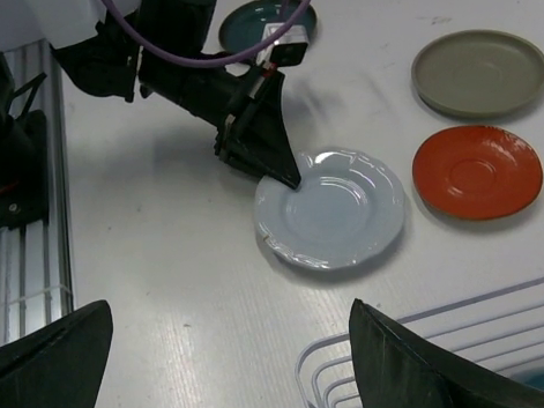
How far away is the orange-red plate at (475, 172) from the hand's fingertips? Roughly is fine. About 395 mm from the orange-red plate.
